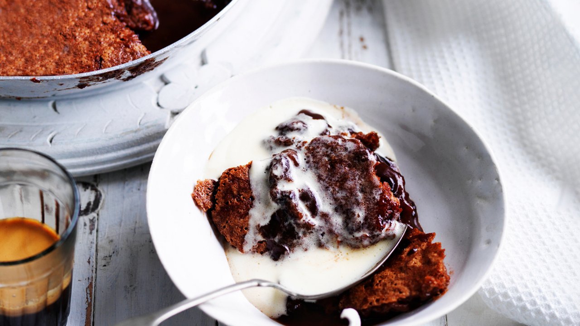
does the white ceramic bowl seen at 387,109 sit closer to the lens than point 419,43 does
Yes.
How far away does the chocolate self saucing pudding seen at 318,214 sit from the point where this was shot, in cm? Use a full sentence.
The range from the camera to the chocolate self saucing pudding seen at 318,214 is 39.0 cm.
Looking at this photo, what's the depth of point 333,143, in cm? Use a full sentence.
Point 333,143 sits 40.4 cm from the camera.
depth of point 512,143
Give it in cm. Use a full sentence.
In this image, the depth of point 512,143 is roughly 46.5 cm.
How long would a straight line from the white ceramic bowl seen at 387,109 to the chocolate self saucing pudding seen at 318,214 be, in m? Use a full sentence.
A string stretched from the white ceramic bowl seen at 387,109 to the chocolate self saucing pudding seen at 318,214 would measure 0.077 m.
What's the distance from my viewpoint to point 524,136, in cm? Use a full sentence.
Point 524,136 sits 46.5 cm from the camera.
